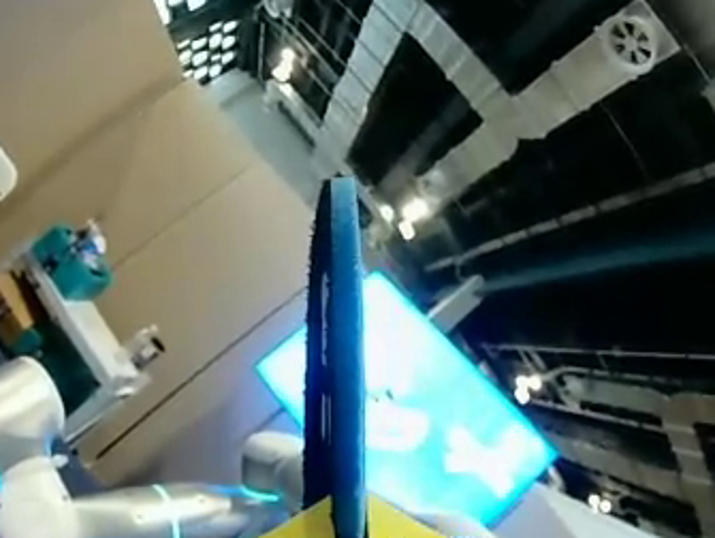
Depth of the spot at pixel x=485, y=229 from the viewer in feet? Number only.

20.3

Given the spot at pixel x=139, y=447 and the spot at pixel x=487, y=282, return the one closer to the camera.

spot at pixel x=139, y=447

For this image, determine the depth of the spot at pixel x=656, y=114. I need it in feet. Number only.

10.8

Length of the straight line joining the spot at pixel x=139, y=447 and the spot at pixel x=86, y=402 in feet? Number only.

1.9

